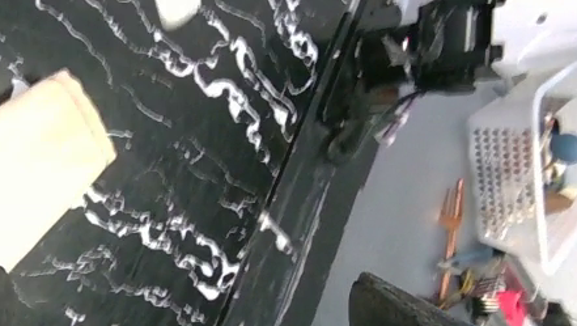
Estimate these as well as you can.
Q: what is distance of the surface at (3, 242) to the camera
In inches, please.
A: ~11.8 in
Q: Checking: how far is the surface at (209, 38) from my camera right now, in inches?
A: ~18.4 in
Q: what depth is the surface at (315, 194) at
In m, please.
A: ~0.583 m
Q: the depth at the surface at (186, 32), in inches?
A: ~17.6 in
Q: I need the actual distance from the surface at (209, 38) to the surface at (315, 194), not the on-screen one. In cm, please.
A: ~19.8 cm
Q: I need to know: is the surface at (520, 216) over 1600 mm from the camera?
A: no
